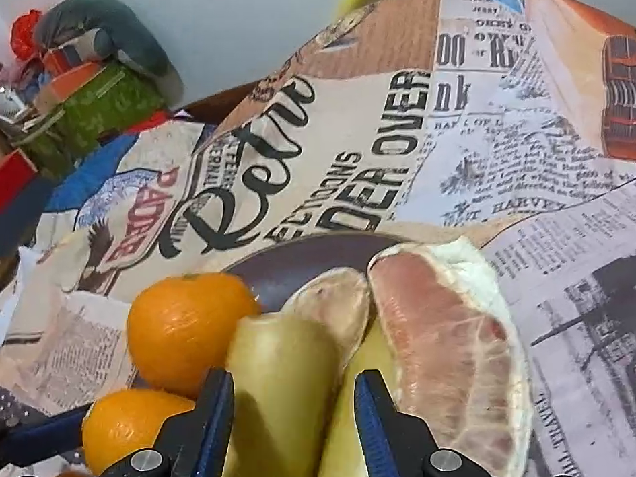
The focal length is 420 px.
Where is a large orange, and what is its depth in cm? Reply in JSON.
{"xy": [182, 323], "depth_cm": 16.9}
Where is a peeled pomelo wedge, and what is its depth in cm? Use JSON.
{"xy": [443, 313], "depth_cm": 13.7}
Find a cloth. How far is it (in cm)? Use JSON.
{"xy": [515, 120], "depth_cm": 28.9}
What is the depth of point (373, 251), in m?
0.20
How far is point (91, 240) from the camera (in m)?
0.36
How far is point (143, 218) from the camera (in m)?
0.36
